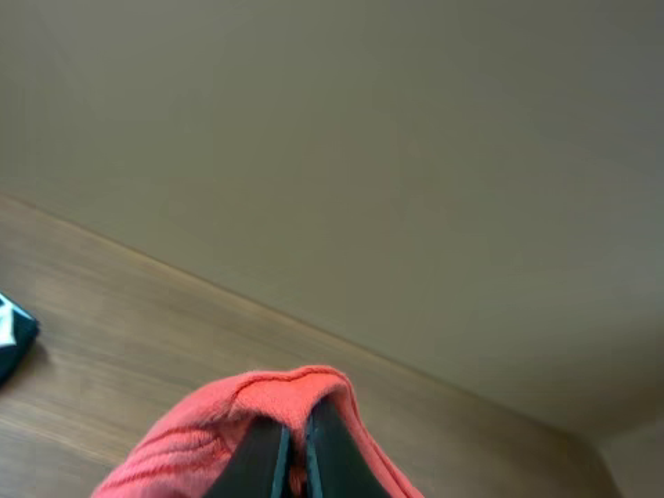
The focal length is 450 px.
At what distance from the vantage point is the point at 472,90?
1.957ft

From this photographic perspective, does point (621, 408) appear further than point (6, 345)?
Yes

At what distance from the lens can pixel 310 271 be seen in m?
0.810

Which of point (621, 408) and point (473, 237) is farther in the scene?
point (621, 408)

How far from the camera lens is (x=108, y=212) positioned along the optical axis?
0.754 m

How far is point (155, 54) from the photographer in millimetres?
591

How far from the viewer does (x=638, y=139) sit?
24.62 inches

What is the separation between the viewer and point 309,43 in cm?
57.1

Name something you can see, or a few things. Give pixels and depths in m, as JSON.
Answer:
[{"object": "plain beige wall", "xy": [414, 165], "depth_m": 0.668}]

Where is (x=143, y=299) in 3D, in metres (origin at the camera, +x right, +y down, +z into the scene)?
(-0.320, 0.085, 0.739)

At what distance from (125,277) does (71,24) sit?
0.393m

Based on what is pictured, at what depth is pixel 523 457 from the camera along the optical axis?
3.057ft

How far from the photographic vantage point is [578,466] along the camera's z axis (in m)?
1.000

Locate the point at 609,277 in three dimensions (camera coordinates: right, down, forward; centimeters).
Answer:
(46.2, 4.7, 77.7)

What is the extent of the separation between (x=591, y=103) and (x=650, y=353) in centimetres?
55.2

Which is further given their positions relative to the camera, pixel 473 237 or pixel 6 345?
pixel 473 237

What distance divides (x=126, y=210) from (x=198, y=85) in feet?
0.892

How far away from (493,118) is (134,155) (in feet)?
1.741
